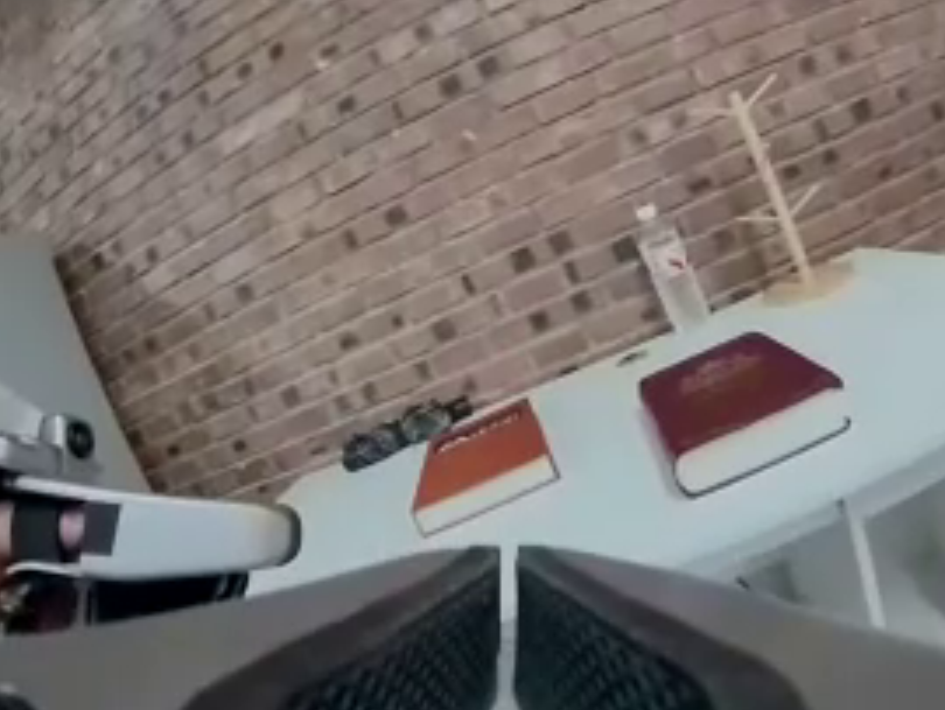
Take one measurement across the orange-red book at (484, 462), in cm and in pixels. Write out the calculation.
Physical size ≈ 17.7 cm
Edges: (413, 494), (548, 435)
Apparent size = √((548 − 413)² + (494 − 435)²) = 147 px
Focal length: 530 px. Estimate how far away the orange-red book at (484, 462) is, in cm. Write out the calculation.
Distance from the camera = focal length × physical size / apparent size = 530 × 17.7 / 147 = 63.8 cm
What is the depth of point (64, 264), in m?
1.074
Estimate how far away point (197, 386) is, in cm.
106.6
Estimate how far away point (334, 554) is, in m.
0.620
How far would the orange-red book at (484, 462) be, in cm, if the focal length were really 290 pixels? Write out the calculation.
Distance from the camera = focal length × physical size / apparent size = 290 × 17.7 / 147 = 34.9 cm
